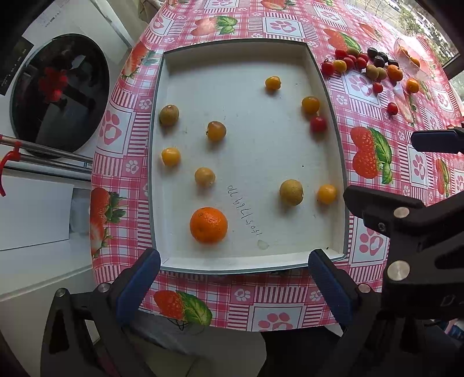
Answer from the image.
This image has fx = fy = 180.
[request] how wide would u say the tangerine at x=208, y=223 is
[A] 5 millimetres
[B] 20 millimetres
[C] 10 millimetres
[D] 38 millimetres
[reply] D
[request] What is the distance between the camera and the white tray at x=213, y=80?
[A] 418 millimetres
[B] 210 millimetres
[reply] B
